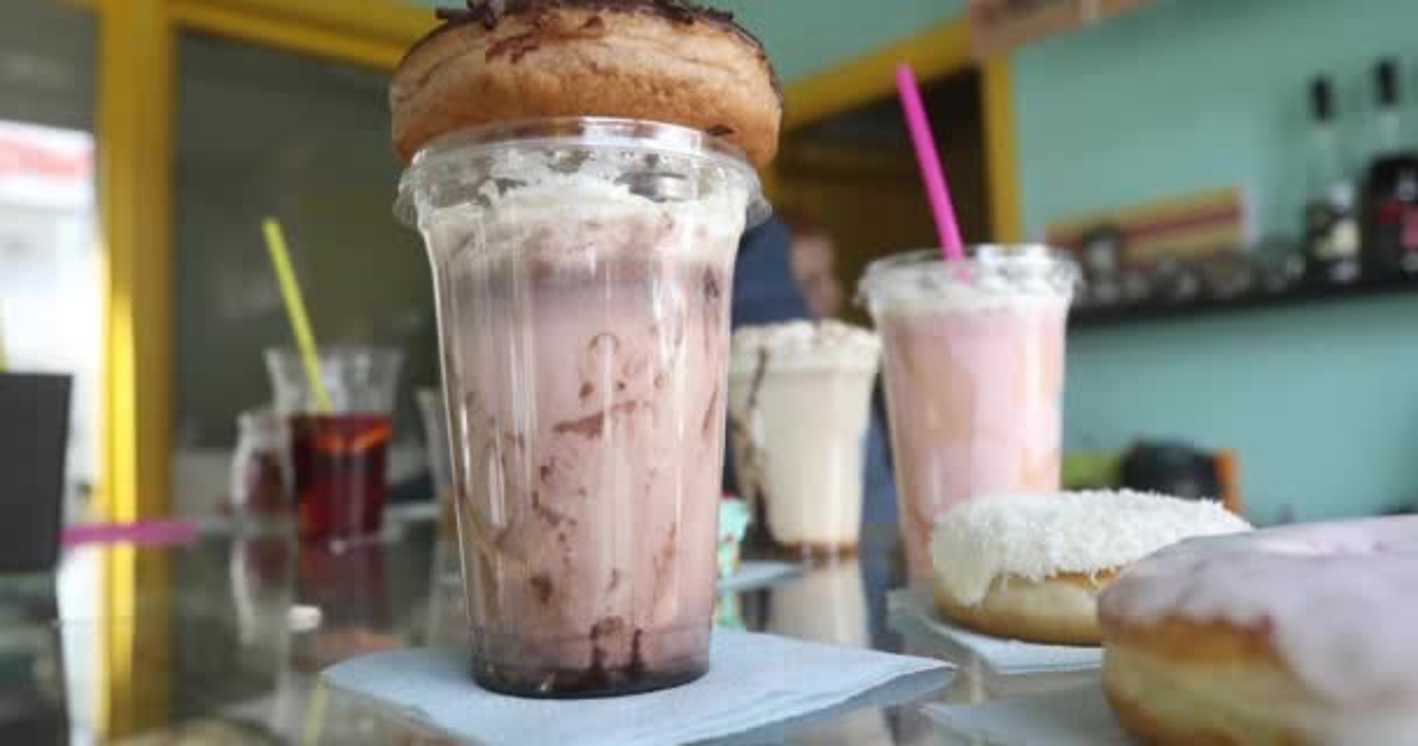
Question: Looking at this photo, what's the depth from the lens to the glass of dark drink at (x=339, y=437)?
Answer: about 81.0 cm

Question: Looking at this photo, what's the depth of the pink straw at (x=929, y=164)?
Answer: about 61.0 cm

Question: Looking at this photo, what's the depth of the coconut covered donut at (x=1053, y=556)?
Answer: about 45.9 cm

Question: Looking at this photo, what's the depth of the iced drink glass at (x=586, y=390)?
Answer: about 41.6 cm

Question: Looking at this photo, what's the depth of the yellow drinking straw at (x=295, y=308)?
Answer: about 73.2 cm

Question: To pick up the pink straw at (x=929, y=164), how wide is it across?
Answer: about 0.7 cm

